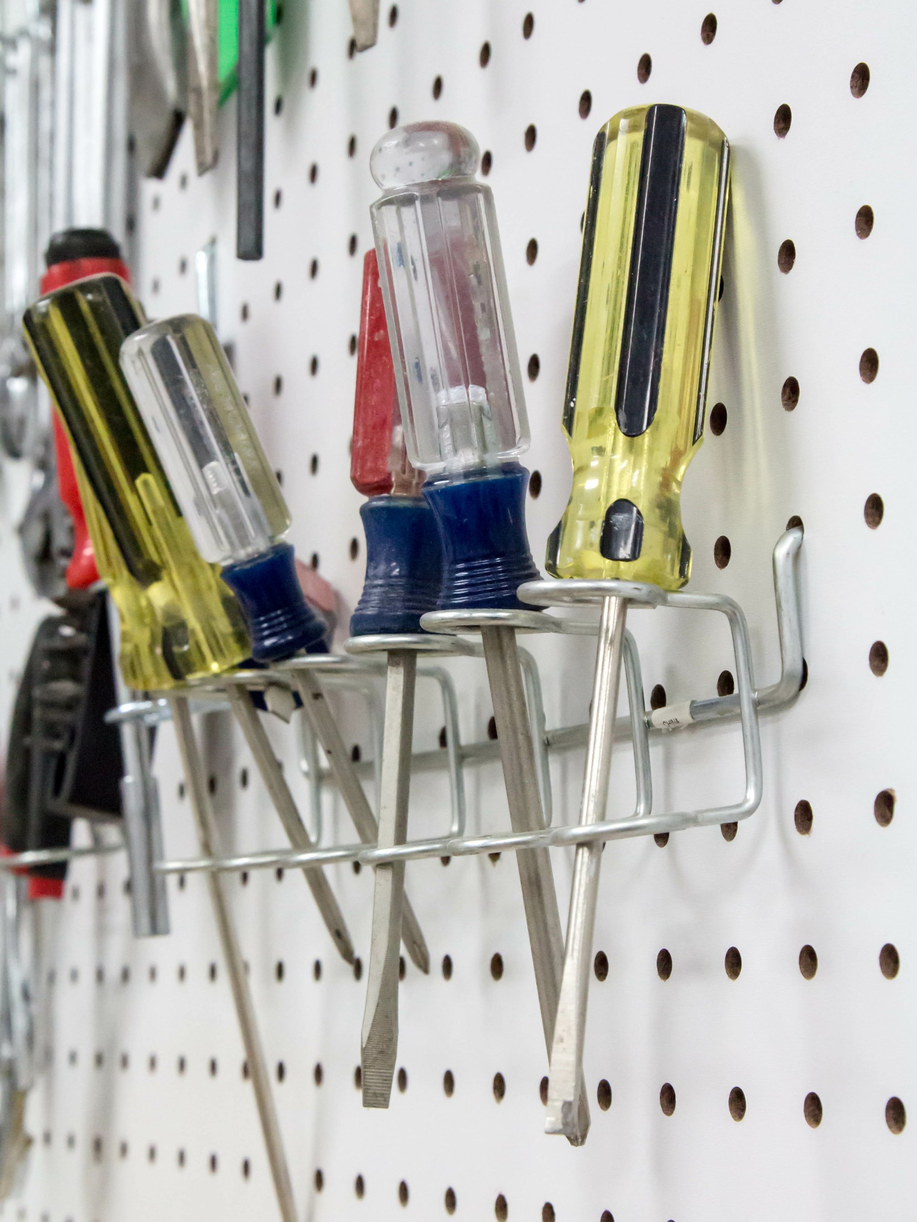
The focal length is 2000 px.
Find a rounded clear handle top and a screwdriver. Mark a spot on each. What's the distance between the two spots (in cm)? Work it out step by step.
Rounded clear handle top: pixel (423, 155), depth ~ 40.1 cm
Screwdriver: pixel (634, 443), depth ~ 38.4 cm
Offset in the image plane ~ 7.2 cm
Depth offset = 40.1 - 38.4 = 1.7 cm
Total distance = sqrt(offset in the image plane**2 + depth offset**2) = sqrt(7.2**2 + 1.7**2) = 7.4 cm
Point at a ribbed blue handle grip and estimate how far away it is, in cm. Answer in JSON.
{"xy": [482, 538], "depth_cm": 39.5}
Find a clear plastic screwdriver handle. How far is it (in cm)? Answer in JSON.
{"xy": [445, 302], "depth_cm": 40.3}
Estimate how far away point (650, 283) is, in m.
0.386
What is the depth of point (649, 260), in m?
0.387
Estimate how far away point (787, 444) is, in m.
0.405
